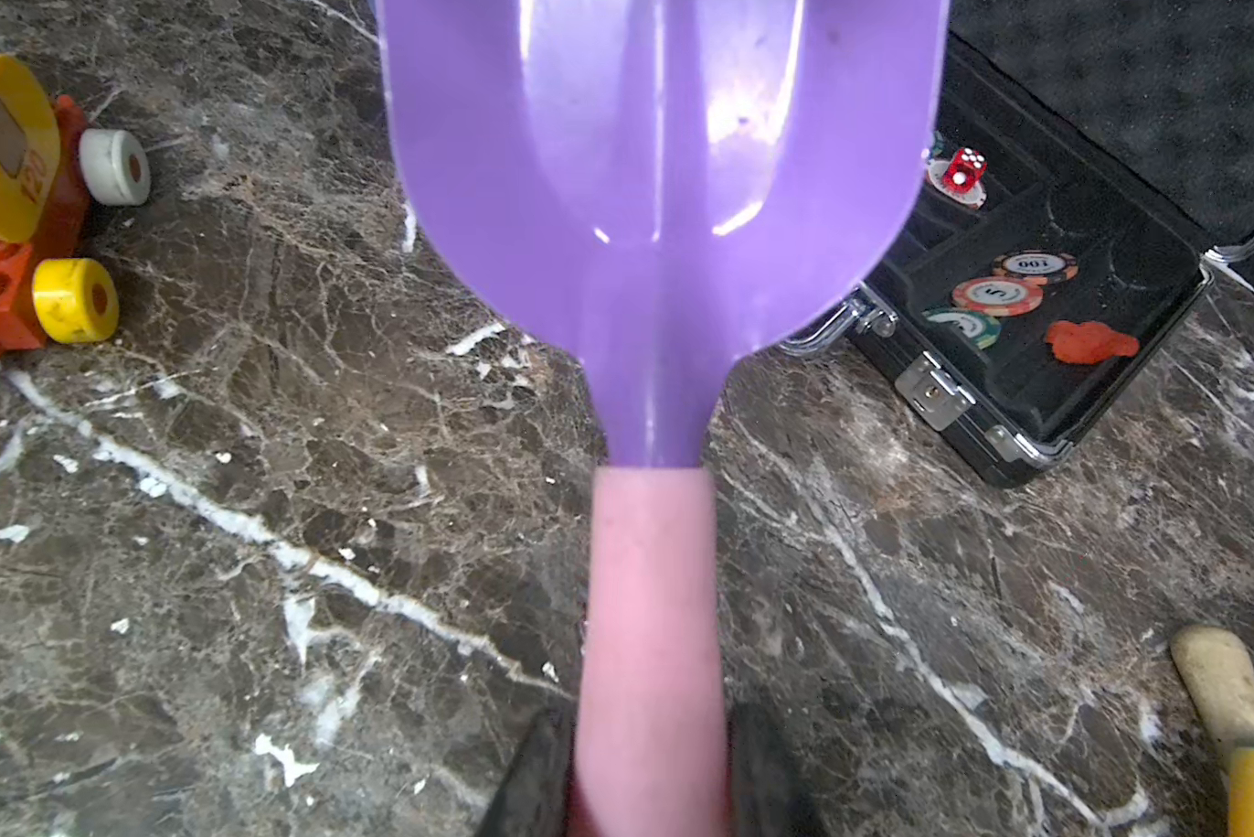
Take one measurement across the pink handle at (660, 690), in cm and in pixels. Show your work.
True span ~ 1.7 cm
Opposite edges: (580, 690), (722, 690)
Span in the image = 722 - 580 = 142 px
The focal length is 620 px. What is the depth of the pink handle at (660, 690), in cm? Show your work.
Distance = focal length * true span / span in the image = 620 * 1.7 / 142 = 7.4 cm
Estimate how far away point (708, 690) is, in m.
0.073
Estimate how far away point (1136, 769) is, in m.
0.225
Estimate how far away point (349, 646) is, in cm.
19.2
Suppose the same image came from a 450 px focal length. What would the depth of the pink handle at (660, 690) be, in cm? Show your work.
Distance = focal length * true span / span in the image = 450 * 1.7 / 142 = 5.4 cm
